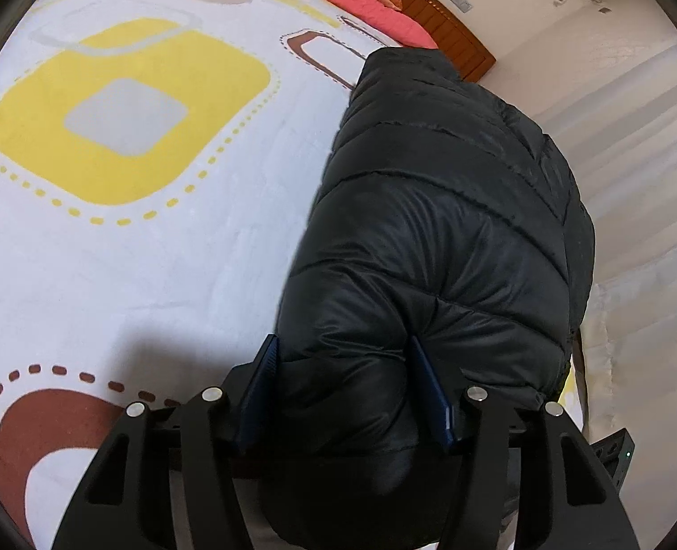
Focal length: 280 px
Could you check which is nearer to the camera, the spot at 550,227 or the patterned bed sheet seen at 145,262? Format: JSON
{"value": "patterned bed sheet seen at 145,262"}
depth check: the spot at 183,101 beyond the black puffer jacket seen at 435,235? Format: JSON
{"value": true}
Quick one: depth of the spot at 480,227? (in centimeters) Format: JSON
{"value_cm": 10.7}
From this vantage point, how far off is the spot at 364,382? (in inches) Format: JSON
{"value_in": 3.4}
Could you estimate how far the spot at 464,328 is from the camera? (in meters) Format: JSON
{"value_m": 0.102}
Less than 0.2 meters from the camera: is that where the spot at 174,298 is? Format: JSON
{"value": true}
